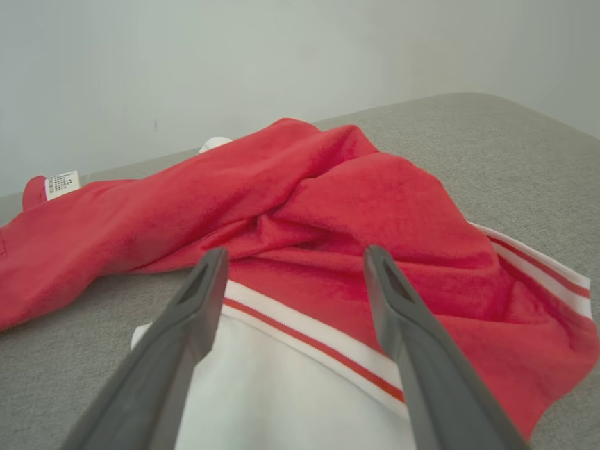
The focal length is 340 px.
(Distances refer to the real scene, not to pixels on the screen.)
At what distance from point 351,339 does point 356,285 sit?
31mm

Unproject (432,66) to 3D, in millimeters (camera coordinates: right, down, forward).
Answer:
(213, -254, 552)

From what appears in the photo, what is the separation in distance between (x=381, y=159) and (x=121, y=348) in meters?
0.173

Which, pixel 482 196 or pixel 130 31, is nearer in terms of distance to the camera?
pixel 482 196

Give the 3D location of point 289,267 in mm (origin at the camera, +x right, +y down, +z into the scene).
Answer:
(-6, 23, 186)

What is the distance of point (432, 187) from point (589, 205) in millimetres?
128

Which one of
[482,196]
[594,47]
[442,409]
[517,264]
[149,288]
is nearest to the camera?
[442,409]

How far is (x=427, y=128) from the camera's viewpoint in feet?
1.130

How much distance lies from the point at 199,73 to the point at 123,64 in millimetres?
105

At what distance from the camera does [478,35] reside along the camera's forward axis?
535 millimetres

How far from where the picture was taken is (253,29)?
1.634 ft

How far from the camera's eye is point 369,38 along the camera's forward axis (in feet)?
1.712

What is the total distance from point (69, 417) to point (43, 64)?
1.707 ft

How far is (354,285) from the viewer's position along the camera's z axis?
170 millimetres

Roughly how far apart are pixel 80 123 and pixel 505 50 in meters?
0.680

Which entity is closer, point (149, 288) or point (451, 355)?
point (451, 355)

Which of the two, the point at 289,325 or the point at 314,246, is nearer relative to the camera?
the point at 289,325

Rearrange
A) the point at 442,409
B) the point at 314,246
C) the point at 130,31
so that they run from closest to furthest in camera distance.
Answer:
1. the point at 442,409
2. the point at 314,246
3. the point at 130,31

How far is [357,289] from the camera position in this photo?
0.551 feet

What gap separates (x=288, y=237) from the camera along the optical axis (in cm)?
18.9

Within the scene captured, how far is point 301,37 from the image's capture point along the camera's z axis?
1.675 ft

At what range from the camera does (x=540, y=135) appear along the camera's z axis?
0.304m

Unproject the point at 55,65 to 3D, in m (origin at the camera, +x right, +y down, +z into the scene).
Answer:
(-0.342, -0.223, 0.488)
